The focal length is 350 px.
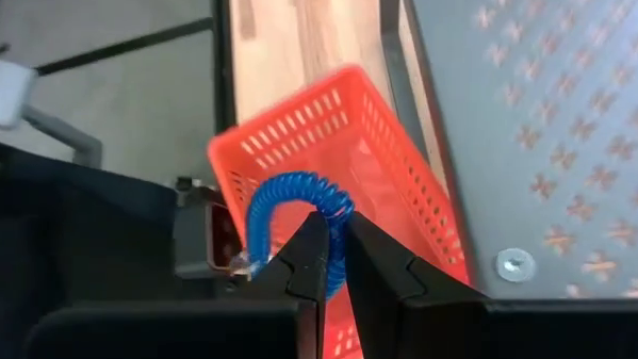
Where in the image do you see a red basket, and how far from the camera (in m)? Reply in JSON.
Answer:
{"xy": [343, 154], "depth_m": 0.261}

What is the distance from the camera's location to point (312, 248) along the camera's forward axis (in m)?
0.08

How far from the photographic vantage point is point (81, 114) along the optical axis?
130.0 cm

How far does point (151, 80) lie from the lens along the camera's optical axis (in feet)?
4.20

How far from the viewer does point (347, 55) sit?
0.942 feet

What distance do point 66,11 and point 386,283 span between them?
6.635 feet

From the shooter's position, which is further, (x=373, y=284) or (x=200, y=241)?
(x=200, y=241)

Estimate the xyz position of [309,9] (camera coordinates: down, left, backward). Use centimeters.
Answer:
(-15.4, 0.9, -31.0)

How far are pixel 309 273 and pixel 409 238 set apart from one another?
7.04 inches

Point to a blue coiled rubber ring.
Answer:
(291,194)

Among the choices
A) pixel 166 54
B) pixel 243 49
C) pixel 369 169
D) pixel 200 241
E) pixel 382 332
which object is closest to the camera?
pixel 382 332

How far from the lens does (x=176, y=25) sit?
52.88 inches

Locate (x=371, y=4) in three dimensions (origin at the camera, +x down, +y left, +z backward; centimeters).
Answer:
(-15.1, -4.5, -29.7)

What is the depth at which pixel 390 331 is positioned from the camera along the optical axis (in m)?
0.07

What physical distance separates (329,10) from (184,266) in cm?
24.2

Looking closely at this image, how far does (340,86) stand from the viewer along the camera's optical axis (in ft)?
0.79

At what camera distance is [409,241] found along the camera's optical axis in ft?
0.77

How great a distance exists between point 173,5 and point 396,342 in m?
1.63

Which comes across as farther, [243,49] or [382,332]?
[243,49]
